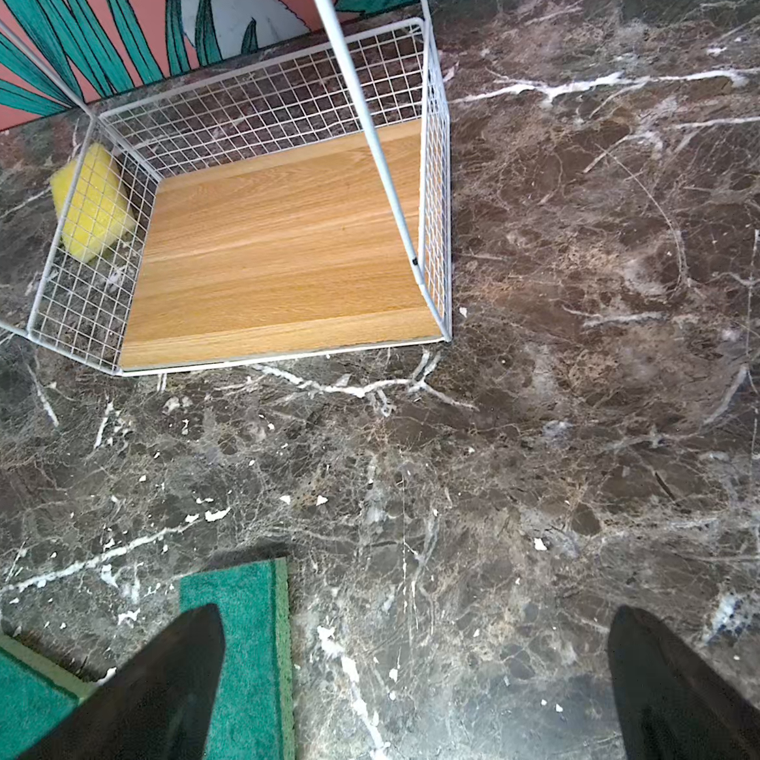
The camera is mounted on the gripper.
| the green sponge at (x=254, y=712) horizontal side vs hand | Left |
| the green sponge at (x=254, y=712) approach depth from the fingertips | 0.090 m |
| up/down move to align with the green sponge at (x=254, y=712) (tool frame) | Down 0.198 m |
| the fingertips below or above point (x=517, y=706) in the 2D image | Above |
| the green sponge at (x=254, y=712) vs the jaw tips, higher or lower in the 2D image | Lower |
